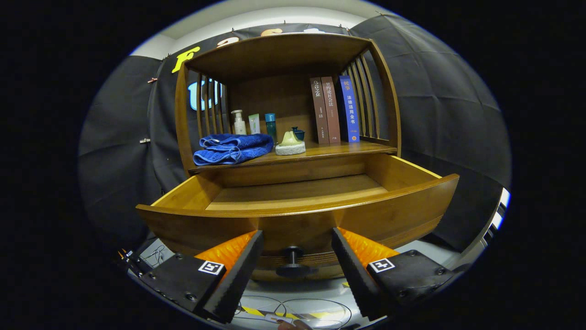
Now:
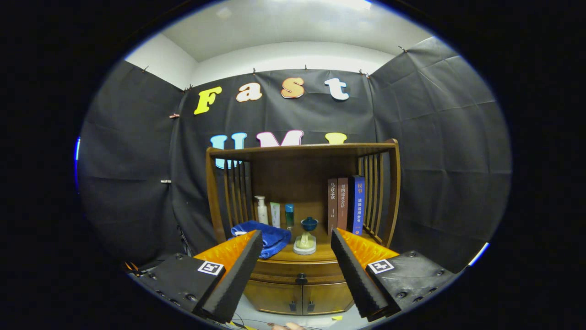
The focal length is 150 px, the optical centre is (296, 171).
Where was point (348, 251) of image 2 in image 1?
on the gripper
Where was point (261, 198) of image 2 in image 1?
[237, 111]
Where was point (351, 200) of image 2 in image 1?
[340, 97]
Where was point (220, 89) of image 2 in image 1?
[198, 48]
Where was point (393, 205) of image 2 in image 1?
[388, 88]
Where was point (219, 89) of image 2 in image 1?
[198, 48]
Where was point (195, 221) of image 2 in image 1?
[177, 178]
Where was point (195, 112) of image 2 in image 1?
[172, 70]
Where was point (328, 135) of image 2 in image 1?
hidden
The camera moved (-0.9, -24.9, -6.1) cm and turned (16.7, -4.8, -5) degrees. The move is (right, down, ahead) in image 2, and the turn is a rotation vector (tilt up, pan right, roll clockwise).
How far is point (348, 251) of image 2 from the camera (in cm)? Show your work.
In image 1: it moves with the camera, so can't triangulate
Estimated depth ≈ 9.0 cm
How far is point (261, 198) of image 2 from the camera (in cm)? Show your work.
In image 1: (237, 111)
Lens distortion: too large to triangulate
Estimated depth ≈ 62.9 cm
